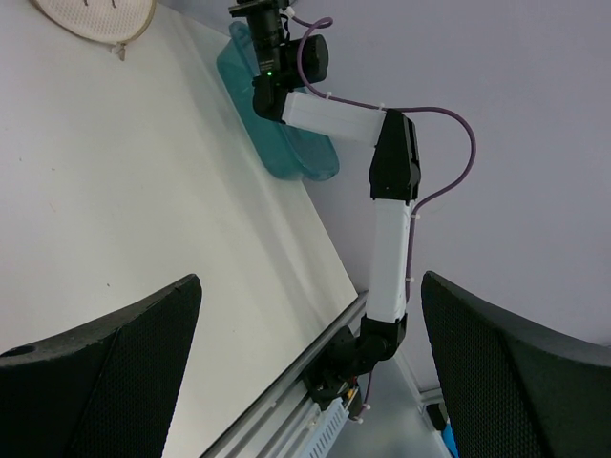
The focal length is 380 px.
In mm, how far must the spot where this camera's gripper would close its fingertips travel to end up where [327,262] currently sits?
687

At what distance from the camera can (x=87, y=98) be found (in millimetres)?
471

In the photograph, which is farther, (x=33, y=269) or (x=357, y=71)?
(x=357, y=71)

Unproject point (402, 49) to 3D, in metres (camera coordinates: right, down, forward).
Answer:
(0.202, -0.402, 0.822)

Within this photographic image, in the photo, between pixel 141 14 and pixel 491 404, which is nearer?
pixel 491 404

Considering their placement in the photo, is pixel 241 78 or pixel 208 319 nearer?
pixel 208 319

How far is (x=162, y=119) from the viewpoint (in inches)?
22.59

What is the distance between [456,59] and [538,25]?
0.500ft

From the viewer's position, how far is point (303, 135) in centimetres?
93.3

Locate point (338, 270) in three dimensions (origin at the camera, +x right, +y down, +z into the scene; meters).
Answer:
(0.063, 0.090, 0.859)

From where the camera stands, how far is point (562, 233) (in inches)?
29.61

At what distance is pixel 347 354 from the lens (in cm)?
61.8

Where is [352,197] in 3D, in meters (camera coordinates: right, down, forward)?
(0.103, -0.081, 0.923)

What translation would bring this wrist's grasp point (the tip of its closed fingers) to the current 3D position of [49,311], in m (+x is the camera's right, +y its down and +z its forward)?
(-0.236, 0.055, 0.187)

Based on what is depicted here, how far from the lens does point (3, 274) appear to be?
31.8 cm

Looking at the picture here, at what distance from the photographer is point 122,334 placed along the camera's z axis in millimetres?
88

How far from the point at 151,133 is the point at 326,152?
463mm

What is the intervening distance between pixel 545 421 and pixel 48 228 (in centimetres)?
42.5

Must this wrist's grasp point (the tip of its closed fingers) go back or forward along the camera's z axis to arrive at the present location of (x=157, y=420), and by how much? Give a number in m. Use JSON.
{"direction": "back", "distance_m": 0.043}

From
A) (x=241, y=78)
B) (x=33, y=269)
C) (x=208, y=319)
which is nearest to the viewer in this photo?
(x=33, y=269)

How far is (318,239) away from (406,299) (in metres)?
0.28

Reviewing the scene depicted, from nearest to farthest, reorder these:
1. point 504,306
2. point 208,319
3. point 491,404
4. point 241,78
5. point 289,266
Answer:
point 491,404 → point 208,319 → point 289,266 → point 241,78 → point 504,306

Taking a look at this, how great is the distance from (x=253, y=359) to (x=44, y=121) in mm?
385

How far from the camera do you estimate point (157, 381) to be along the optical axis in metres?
0.11

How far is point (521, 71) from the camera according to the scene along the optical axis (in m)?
0.73

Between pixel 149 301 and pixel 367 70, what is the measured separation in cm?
86.7

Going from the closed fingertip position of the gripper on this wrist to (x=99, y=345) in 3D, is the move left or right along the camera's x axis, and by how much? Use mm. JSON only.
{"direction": "left", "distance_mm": 43}
